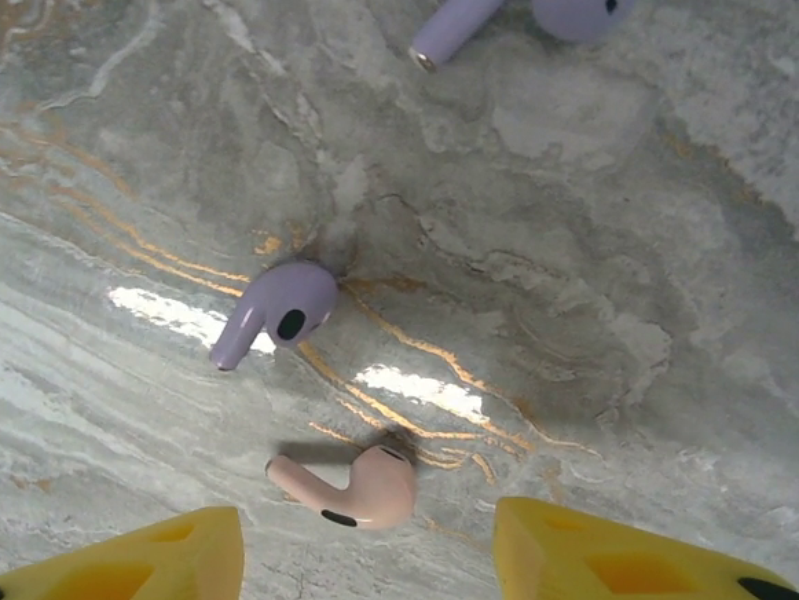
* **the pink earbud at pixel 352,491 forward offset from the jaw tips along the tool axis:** 1.8 centimeters
